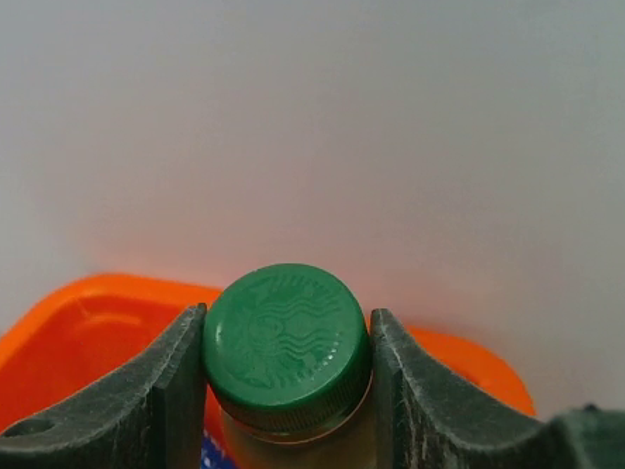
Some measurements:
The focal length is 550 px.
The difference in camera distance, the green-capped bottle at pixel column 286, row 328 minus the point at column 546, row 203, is -0.102 m.
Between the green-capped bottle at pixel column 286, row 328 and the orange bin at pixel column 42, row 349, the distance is 0.273 m.
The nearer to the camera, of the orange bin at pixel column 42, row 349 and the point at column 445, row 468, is the point at column 445, row 468.
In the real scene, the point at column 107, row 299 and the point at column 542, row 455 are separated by 0.342 m, point to point.
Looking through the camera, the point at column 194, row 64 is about 0.248 m away.
